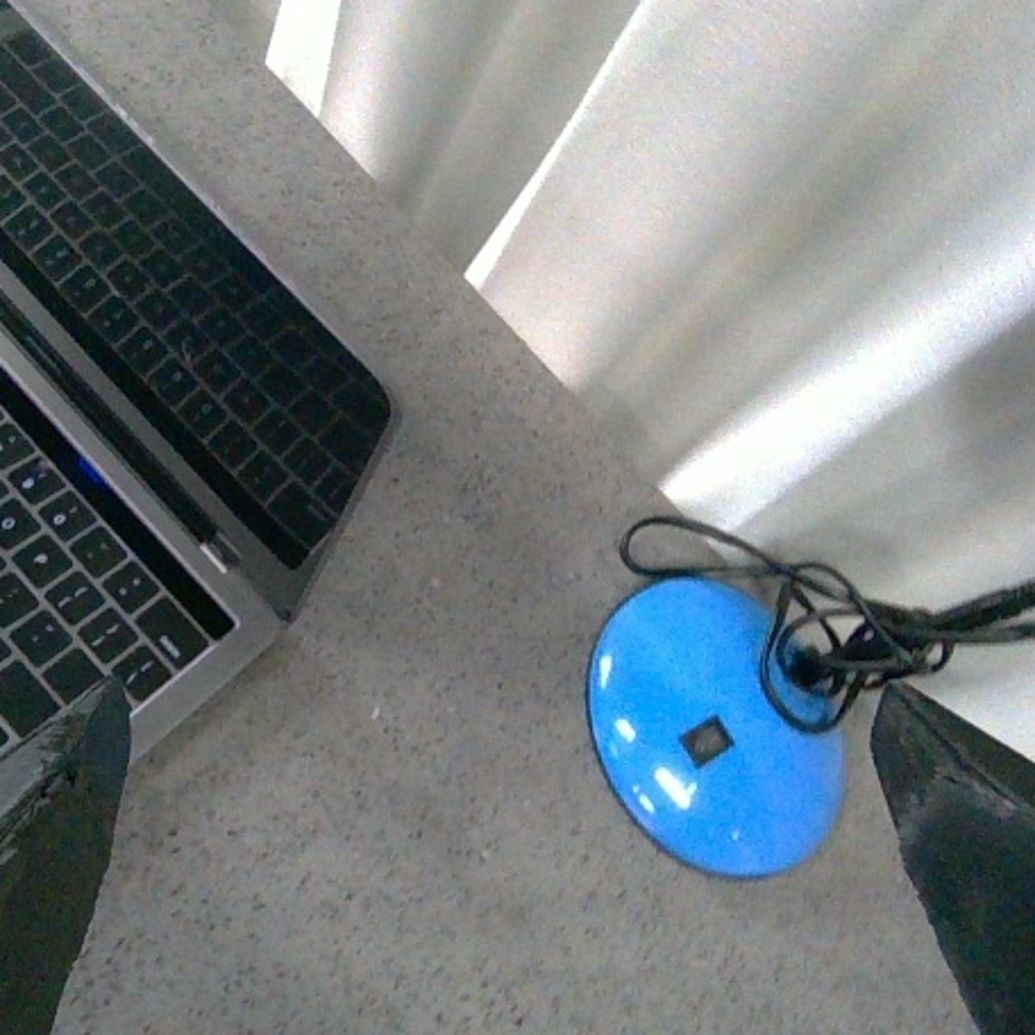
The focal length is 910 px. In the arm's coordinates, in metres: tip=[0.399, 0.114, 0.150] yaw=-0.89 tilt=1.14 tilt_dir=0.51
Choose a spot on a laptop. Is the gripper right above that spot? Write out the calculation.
Laptop: pixel (26, 443)
Spot straight below the gripper: (167, 962)
Offset right in the image ~ -0.085 m
Offset up in the image ~ 0.177 m
Image right, in the arm's axes = (cos(yaw), sin(yaw)) = (cos(-0.89), sin(-0.89)) = (0.629, -0.777)
Image up, in the arm's axes = (-sin(yaw), cos(yaw)) = (0.777, 0.629)
Move = offset right * image right + offset up * image up = -0.085 * (0.629, -0.777) + 0.177 * (0.777, 0.629) = (0.084, 0.177) m
New position = tip + move = (0.399, 0.114) + (0.084, 0.177) = (0.483, 0.291) m
Distance to move = sqrt(0.084**2 + 0.177**2) = 0.196 m
Lined up (within 0.02 m)? 0.196 >= 0.02, so no
